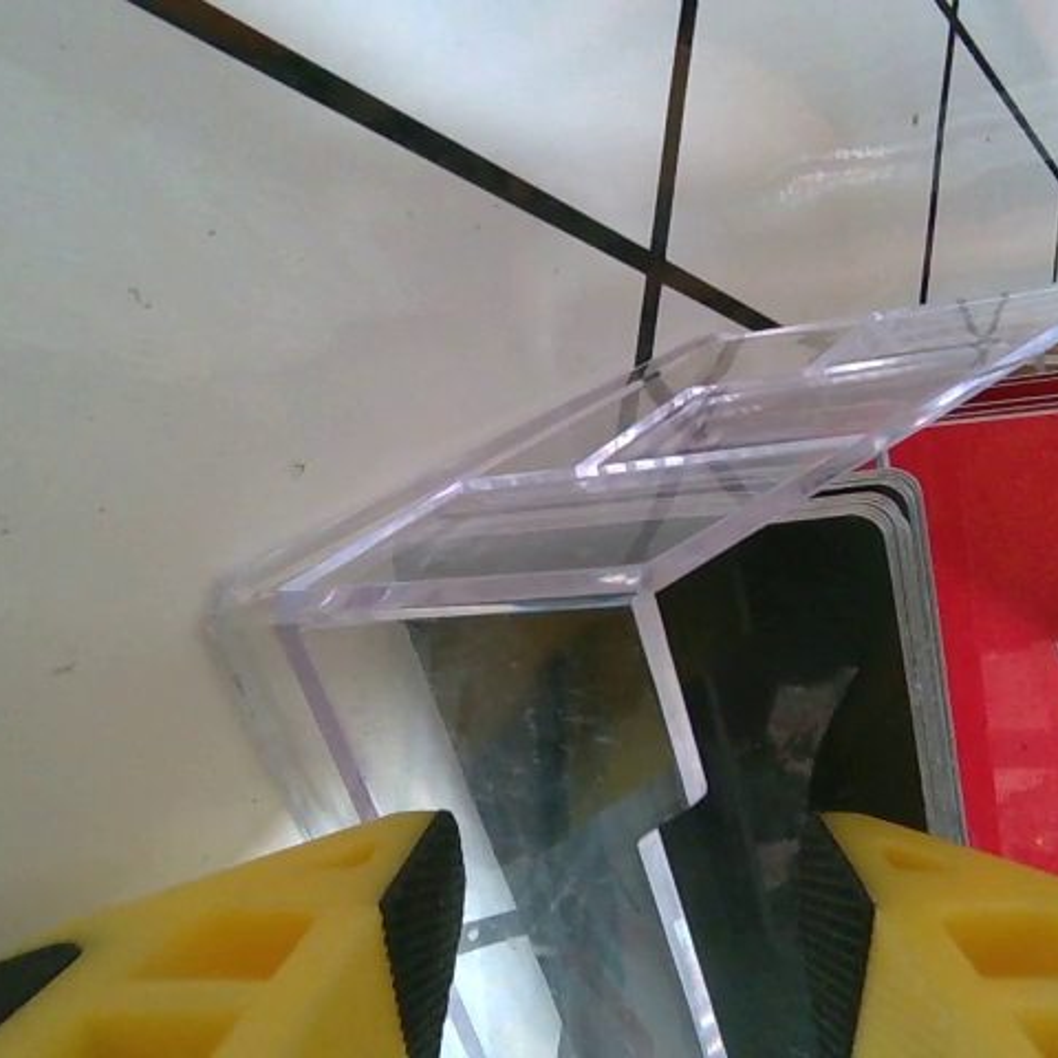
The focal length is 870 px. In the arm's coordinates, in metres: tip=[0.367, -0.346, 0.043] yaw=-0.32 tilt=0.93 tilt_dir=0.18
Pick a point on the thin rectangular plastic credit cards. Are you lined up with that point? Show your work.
Thin rectangular plastic credit cards: at (1028, 640)
Where the gripper would land if it went straight down: (630, 851)
Error right in the picture ≈ 0.044 m
Error up in the picture ≈ 0.021 m
Picture right, in the arm's axes = (cos(yaw), sin(yaw)) = (cos(-0.32), sin(-0.32)) = (0.949, -0.315)
Picture up, in the arm's axes = (-sin(yaw), cos(yaw)) = (0.315, 0.949)
Move = error right * picture right + error up * picture up = 0.044 * (0.949, -0.315) + 0.021 * (0.315, 0.949) = (0.048, 0.006) m
Goal = tip + move = (0.367, -0.346) + (0.048, 0.006) = (0.415, -0.340) m
Length of the move = sqrt(0.048^2 + 0.006^2) = 0.048 m
Lined up (within 0.02 m)? 0.048 >= 0.02, so no
